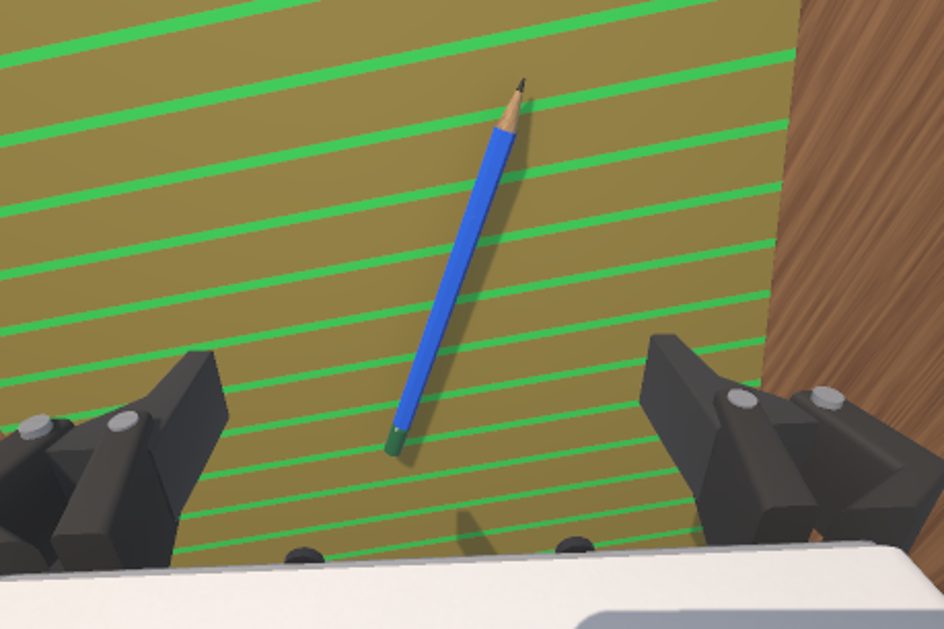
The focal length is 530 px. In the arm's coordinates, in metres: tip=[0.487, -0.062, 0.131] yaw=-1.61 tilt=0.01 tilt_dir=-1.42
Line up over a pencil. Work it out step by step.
Pencil: pixel (455, 270)
Going straight down, the gripper lands at: (428, 255)
Gap right in the image: about 0.009 m
Gap up in the image: about -0.003 m
Image right, in the arm's axes = (cos(yaw), sin(yaw)) = (cos(-1.61), sin(-1.61)) = (-0.039, -0.999)
Image up, in the arm's axes = (-sin(yaw), cos(yaw)) = (0.999, -0.039)
Move = gap right * image right + gap up * image up = 0.009 * (-0.039, -0.999) + (-0.003) * (0.999, -0.039) = (-0.003, -0.009) m
Target = tip + move = (0.487, -0.062) + (-0.003, -0.009) = (0.484, -0.071) m
Length of the move = sqrt((-0.003)^2 + (-0.009)^2) = 0.009 m
Already lined up (within 0.02 m)? 0.009 < 0.02, so yes
